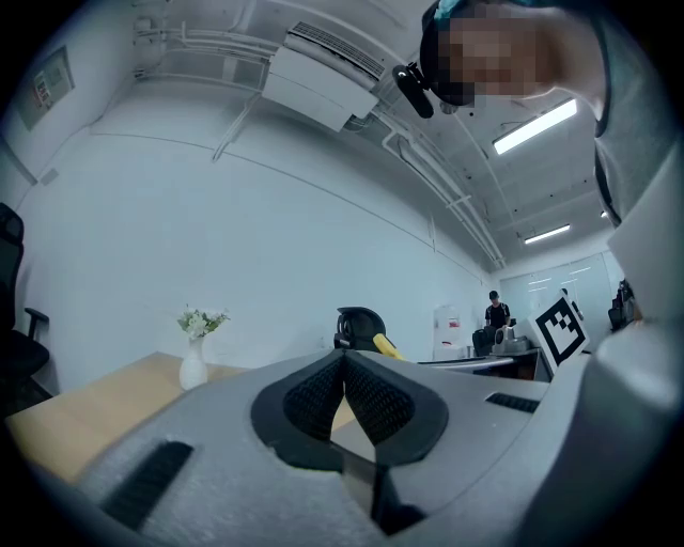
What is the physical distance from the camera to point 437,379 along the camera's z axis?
0.196ft

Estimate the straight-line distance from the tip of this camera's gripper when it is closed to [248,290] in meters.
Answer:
0.935

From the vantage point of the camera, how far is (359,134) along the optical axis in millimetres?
1747

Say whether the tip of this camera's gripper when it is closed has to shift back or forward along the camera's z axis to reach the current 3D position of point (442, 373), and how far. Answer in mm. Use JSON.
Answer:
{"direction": "back", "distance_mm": 47}

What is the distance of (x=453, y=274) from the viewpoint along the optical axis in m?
2.310

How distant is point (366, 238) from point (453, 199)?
1.659m

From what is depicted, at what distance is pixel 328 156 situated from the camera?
1.473m

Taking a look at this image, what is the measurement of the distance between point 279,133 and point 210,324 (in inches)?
67.52

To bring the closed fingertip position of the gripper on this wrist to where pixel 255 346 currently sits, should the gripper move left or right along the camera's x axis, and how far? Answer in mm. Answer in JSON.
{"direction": "left", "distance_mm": 494}

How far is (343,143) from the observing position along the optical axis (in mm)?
1660

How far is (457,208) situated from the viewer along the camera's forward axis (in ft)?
6.692

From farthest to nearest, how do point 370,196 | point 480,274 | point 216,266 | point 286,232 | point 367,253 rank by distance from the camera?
point 480,274 → point 370,196 → point 367,253 → point 286,232 → point 216,266

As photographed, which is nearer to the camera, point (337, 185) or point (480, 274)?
point (337, 185)

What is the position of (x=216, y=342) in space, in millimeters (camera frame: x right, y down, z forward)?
(-678, 394, 707)

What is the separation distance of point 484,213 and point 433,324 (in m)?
3.188

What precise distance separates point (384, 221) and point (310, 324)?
1.257 metres

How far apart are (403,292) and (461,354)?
1.059m

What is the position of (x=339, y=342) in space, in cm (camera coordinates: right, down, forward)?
(-1.1, 40.3, 85.4)

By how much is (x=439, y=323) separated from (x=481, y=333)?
0.524m

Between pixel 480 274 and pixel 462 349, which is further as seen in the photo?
pixel 480 274

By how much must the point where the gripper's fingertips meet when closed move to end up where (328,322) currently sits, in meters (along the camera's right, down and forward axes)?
(-0.095, 0.302, 0.963)

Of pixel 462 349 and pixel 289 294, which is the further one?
pixel 462 349

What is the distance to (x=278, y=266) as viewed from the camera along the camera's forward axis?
38.87 inches

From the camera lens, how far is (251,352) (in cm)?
79.0

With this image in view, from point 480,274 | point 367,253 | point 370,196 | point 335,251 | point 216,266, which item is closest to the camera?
point 216,266

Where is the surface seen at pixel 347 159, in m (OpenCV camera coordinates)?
(0.074, -1.247, 1.611)

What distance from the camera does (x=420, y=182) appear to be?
250.6 centimetres
